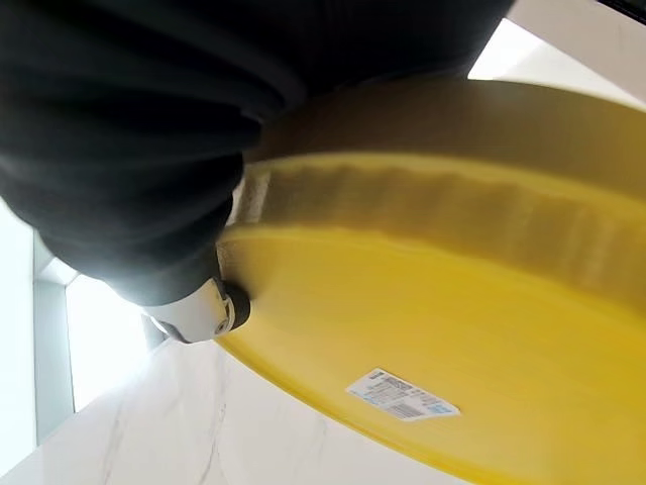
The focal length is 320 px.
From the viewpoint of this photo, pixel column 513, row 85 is 6.3 cm away.
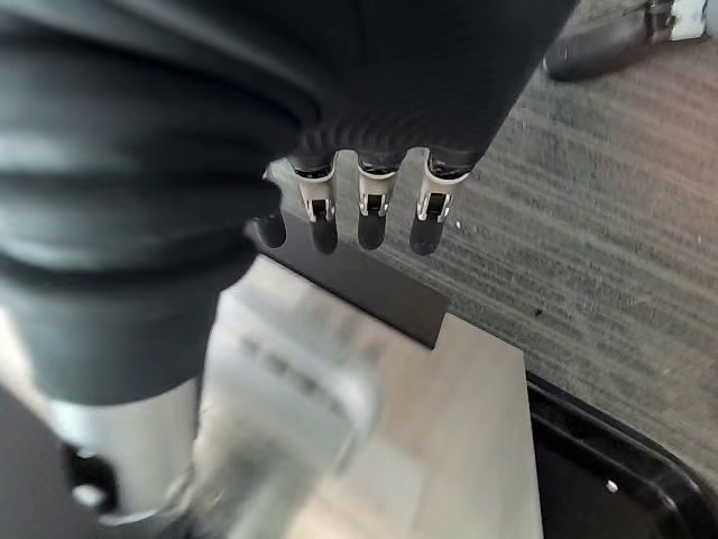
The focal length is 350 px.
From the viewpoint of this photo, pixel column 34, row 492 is 17.4 cm away.
